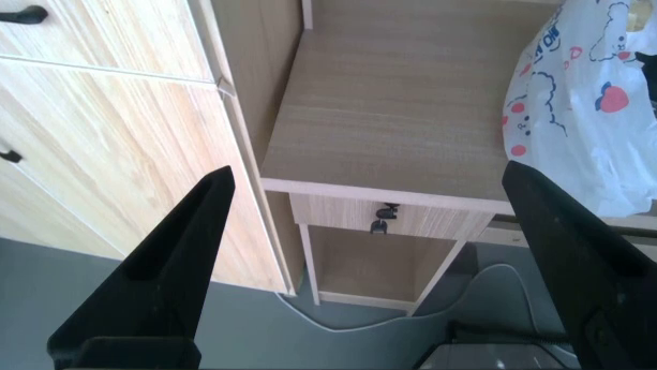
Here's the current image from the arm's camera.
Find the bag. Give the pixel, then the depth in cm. (576, 109), 38 cm
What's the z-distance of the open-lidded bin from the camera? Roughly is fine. no open-lidded bin in this image
